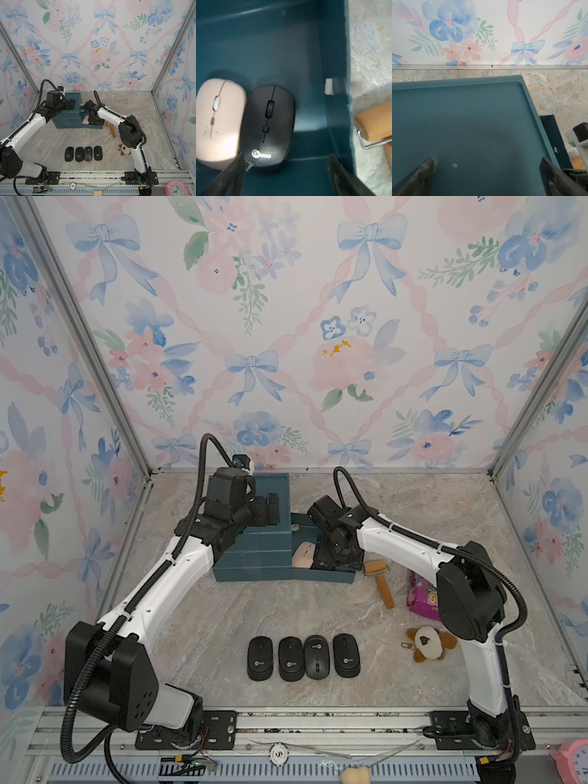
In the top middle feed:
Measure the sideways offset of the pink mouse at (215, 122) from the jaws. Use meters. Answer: left 0.082 m
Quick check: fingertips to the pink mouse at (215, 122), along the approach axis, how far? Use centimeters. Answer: 3.3 cm
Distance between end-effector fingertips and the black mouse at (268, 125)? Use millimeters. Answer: 41 mm
